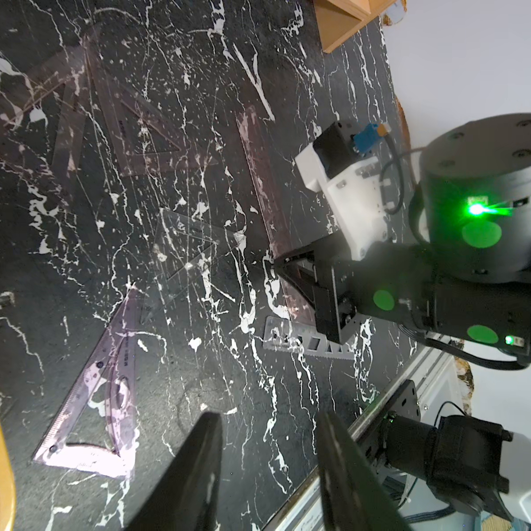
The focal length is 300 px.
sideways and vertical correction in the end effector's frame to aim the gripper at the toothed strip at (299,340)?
3.1 centimeters right, then 13.7 centimeters down
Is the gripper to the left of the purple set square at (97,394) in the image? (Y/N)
N
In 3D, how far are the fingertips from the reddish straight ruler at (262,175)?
Around 26.1 centimeters
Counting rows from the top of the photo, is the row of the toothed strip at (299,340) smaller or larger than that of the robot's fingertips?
Smaller
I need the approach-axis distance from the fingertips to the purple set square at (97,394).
Around 7.9 centimeters
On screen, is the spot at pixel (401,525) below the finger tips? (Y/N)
Y
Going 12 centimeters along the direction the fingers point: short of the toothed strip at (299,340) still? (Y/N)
Y
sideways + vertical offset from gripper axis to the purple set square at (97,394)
11.9 centimeters left, then 8.0 centimeters down
